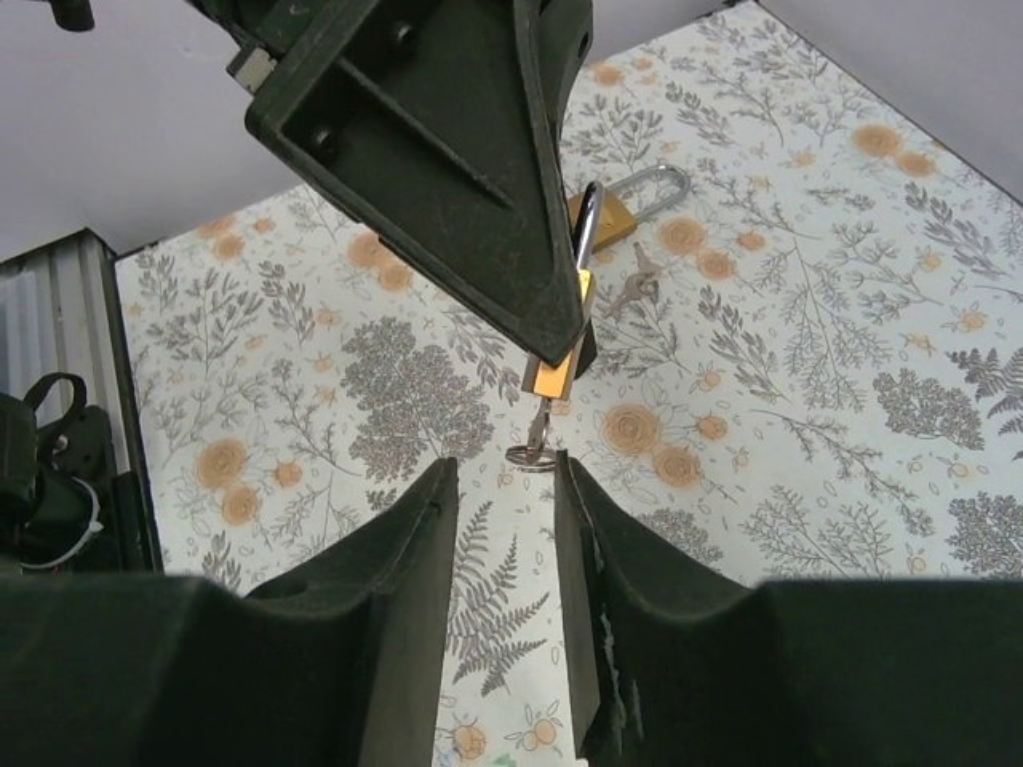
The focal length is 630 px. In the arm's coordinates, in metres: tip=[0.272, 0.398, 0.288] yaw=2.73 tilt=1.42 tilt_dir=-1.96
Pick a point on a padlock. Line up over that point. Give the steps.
Padlock: pixel (619, 222)
Spot straight below the gripper: (564, 654)
Error right in the picture ≈ 0.059 m
Error up in the picture ≈ 0.327 m
Picture right, in the arm's axes = (cos(yaw), sin(yaw)) = (cos(2.73), sin(2.73)) = (-0.916, 0.400)
Picture up, in the arm's axes = (-sin(yaw), cos(yaw)) = (-0.400, -0.916)
Move = error right × picture right + error up × picture up = 0.059 × (-0.916, 0.400) + 0.327 × (-0.400, -0.916) = (-0.185, -0.276) m
Target = tip + move = (0.272, 0.398) + (-0.185, -0.276) = (0.087, 0.122) m
Distance to move = √((-0.185)² + (-0.276)²) = 0.332 m
Lined up to begin with (within 0.02 m)? 0.332 ≥ 0.02, so no
